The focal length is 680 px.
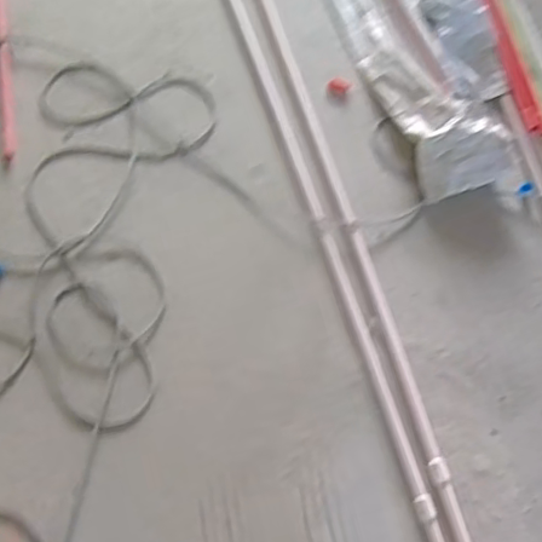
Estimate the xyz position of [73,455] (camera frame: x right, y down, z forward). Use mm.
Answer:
(-342, 319, 1131)

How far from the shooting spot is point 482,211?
148.3 centimetres

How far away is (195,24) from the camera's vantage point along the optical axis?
1.644m

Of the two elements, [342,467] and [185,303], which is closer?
[342,467]

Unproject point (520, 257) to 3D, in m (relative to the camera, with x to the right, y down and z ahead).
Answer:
(0.520, -0.026, 1.454)

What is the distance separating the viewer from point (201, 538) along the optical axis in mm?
1098

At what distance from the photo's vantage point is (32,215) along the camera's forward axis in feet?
4.383

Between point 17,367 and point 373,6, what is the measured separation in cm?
121.2

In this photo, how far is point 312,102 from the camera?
159.2 centimetres

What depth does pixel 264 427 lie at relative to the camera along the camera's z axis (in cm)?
119.3

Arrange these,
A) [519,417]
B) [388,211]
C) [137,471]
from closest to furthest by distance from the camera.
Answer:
1. [137,471]
2. [519,417]
3. [388,211]

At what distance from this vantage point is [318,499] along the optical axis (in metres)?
1.146

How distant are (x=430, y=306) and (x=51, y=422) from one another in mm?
756

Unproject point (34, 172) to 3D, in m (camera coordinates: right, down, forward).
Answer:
(-0.486, -0.201, 1.385)

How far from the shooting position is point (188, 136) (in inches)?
59.07

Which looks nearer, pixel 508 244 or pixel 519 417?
pixel 519 417

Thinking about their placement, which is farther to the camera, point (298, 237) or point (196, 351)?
point (298, 237)

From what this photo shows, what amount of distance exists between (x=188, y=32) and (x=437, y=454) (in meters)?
1.101

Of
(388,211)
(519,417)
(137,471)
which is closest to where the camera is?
(137,471)

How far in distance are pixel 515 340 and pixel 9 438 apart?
0.971 m

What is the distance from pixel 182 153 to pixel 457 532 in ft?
3.054

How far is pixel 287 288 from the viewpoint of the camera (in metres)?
1.334

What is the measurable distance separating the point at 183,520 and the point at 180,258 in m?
0.506
